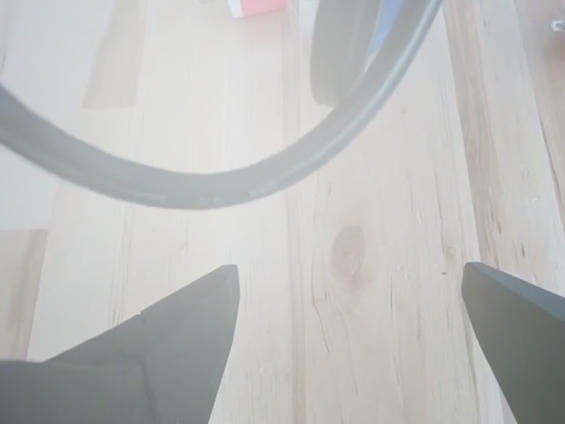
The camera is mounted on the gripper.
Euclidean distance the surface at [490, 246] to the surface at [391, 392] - 8.6 centimeters
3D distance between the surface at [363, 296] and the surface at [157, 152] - 13.5 centimeters
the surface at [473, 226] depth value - 18.5 centimeters
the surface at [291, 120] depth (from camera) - 21.4 centimeters
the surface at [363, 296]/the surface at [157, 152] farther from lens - the surface at [157, 152]
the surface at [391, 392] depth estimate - 17.0 centimeters
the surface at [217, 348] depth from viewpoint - 8.9 centimeters
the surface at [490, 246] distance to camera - 18.2 centimeters
